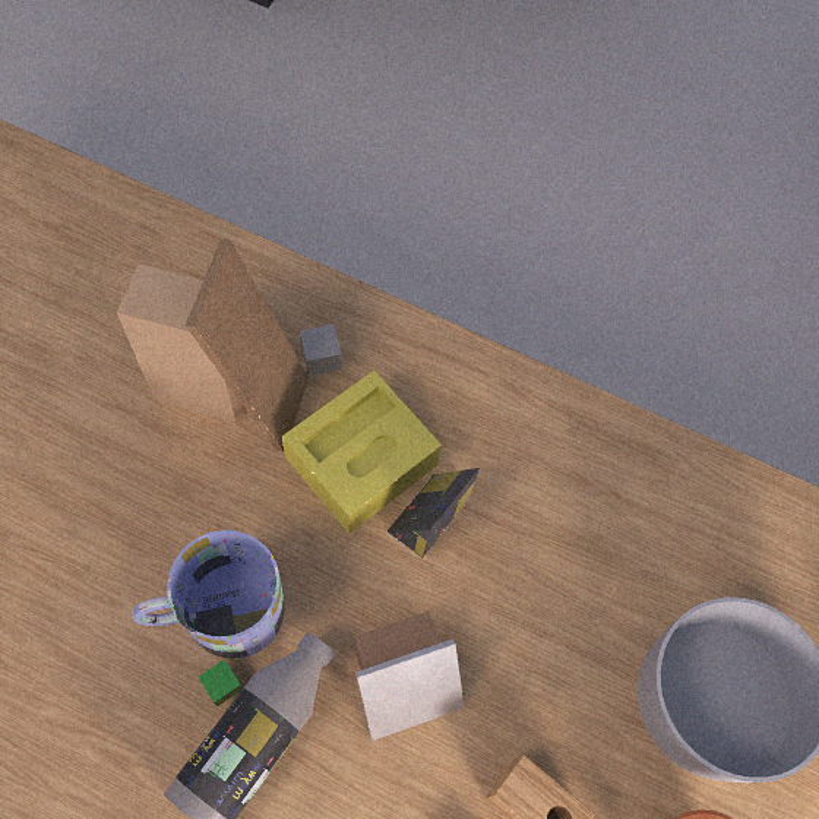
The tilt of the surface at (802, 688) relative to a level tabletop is 86 deg.
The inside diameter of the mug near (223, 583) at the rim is 8.3 centimeters.
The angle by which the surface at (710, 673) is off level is 0 deg.
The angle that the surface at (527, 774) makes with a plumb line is 90 deg.
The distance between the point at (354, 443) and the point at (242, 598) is 16.8 centimeters.
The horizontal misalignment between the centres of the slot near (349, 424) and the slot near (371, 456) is 3.7 centimeters.
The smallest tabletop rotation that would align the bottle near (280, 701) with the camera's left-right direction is 55 deg.
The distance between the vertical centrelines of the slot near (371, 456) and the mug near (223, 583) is 17.3 centimeters.
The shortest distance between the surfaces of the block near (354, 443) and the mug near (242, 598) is 7.7 centimeters.
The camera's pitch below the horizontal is 66 deg.
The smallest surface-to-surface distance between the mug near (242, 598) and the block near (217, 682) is 0.4 centimeters.
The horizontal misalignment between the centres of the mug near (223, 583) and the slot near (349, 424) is 18.5 centimeters.
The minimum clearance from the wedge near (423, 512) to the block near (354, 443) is 0.4 centimeters.
